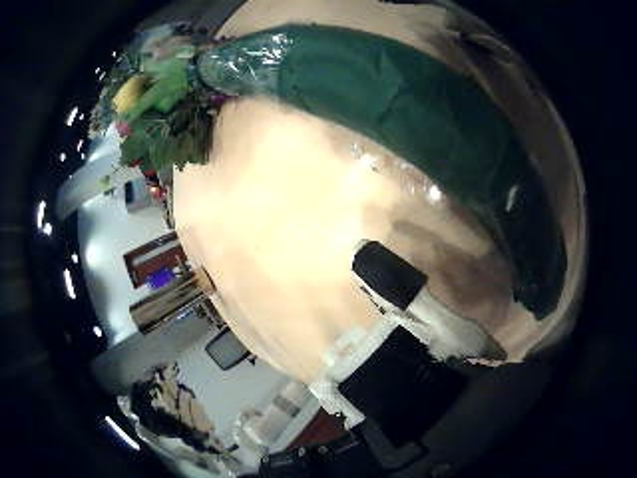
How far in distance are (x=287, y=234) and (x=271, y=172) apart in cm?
5.3

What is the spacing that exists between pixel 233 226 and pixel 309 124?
6.01 inches

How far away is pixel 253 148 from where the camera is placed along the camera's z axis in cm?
11.5

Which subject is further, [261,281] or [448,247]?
[261,281]

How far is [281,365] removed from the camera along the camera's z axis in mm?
369

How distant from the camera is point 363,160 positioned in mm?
75

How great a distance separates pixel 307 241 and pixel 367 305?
0.069 m

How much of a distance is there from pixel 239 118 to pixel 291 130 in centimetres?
7.2

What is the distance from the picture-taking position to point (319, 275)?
0.125 m

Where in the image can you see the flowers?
(160, 100)

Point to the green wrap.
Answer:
(399,130)

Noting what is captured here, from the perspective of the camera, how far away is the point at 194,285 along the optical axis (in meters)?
0.352

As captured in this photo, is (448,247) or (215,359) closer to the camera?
(448,247)

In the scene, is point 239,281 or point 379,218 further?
point 239,281

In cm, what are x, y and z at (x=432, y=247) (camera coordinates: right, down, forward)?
(6.5, 0.7, 6.9)

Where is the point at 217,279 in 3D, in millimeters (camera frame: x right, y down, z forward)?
(-253, 115, 343)

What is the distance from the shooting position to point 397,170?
0.067 meters

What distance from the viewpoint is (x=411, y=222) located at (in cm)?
7.2

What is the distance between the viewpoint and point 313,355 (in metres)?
0.201
